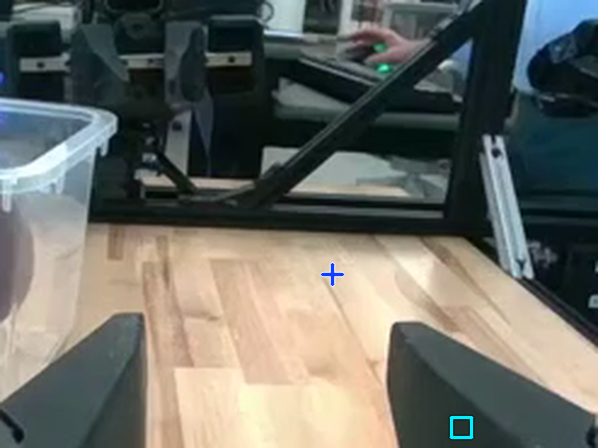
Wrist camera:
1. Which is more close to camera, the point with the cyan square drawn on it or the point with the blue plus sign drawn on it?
The point with the cyan square drawn on it.
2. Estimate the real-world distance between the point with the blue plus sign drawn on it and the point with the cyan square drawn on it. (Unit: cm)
~64.1 centimetres.
